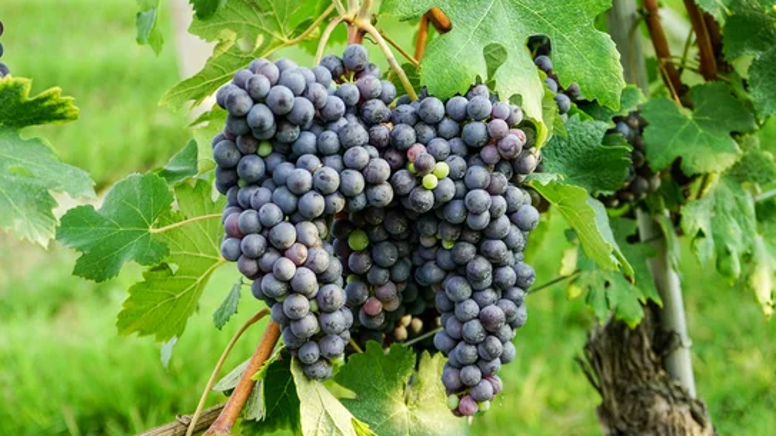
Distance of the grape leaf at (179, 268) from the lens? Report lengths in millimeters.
822 mm
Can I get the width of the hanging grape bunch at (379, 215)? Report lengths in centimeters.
19.1 cm
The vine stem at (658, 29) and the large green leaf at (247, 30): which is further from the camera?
The vine stem
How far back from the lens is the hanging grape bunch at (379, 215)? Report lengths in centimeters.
73.0 cm
